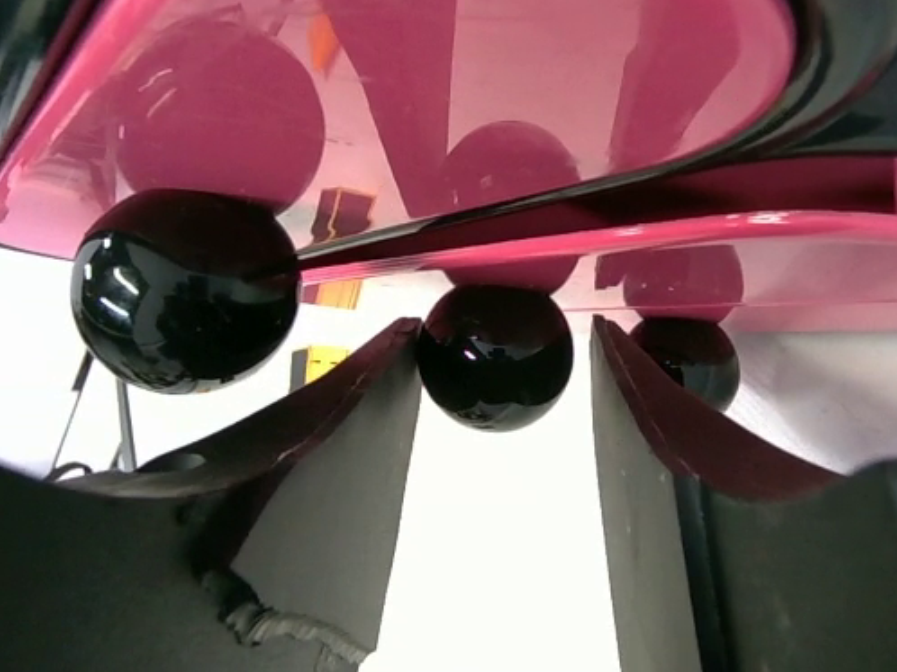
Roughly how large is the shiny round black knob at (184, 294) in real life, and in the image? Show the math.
Physical size: about 2.8 cm
Endpoints: (184, 191), (184, 393)
Apparent size = 393 - 191 = 202 px
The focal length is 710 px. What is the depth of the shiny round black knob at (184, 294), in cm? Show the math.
Distance = focal length * physical size / apparent size = 710 * 2.8 / 202 = 9.8 cm
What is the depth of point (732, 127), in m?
0.069
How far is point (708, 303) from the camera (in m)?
0.135
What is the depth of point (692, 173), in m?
0.083
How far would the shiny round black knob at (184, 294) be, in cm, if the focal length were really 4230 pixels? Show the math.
Distance = focal length * physical size / apparent size = 4230 * 2.8 / 202 = 58.6 cm
